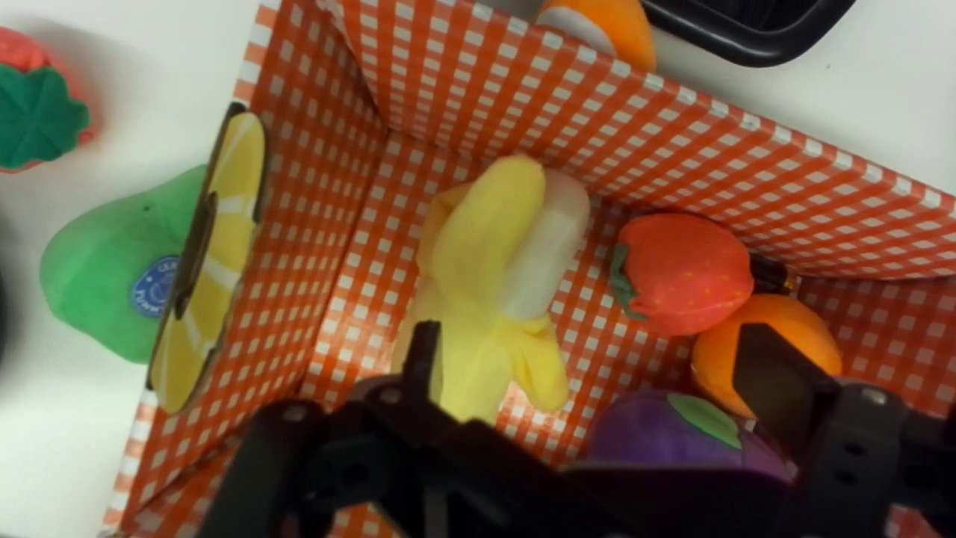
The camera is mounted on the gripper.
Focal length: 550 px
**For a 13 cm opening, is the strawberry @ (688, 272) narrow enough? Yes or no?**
Yes

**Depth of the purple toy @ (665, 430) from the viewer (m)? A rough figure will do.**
0.21 m

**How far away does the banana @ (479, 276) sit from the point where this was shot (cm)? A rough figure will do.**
19 cm

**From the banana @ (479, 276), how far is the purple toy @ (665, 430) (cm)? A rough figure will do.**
10 cm

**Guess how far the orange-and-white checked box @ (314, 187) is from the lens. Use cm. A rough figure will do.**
20 cm

